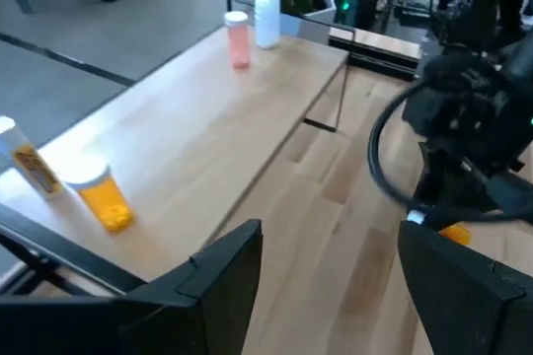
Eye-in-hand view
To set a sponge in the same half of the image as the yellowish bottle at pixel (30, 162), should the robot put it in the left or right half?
left
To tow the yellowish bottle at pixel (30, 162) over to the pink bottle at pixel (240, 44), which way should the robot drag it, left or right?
right
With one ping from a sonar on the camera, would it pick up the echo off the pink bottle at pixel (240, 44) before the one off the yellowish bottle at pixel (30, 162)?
no
